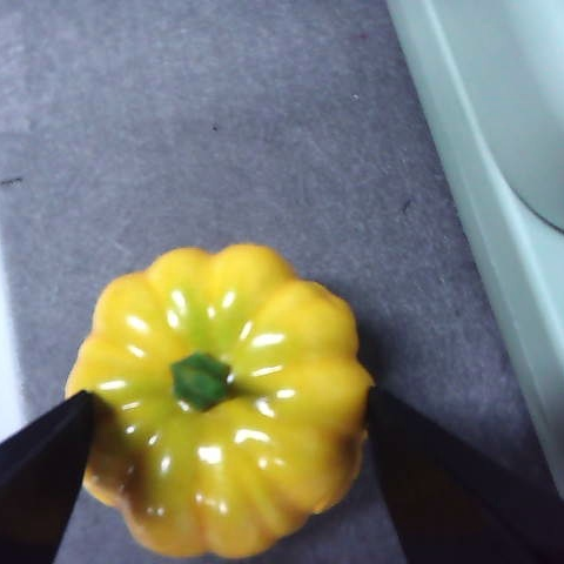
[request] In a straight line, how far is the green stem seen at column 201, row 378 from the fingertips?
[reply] It's 16 mm.
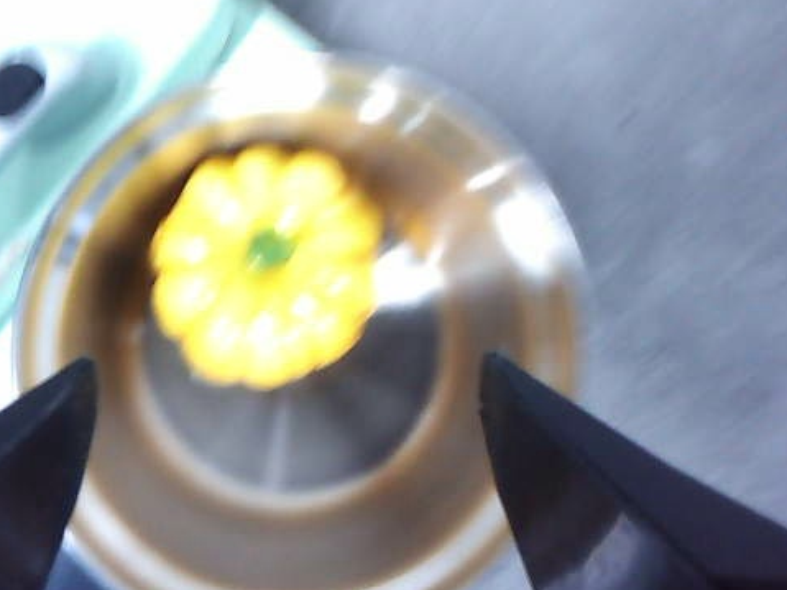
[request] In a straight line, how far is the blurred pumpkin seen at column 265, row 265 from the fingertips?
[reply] It's 112 mm.
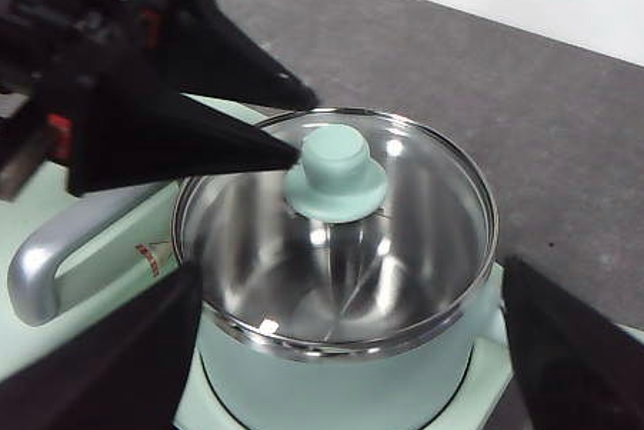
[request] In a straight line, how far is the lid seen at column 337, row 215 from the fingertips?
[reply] It's 162 mm.
